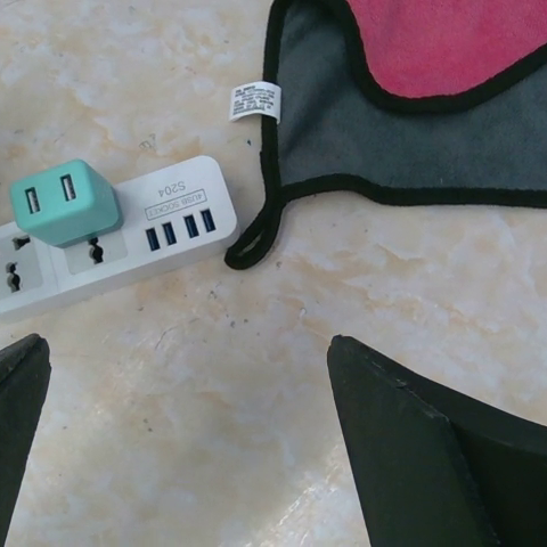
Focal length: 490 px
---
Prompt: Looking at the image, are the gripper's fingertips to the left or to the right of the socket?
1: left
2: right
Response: 2

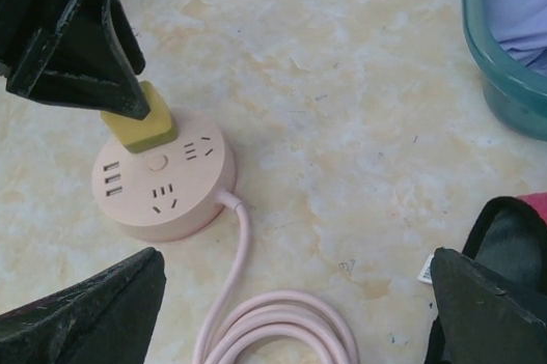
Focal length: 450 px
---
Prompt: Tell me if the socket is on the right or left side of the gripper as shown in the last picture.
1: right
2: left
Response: 2

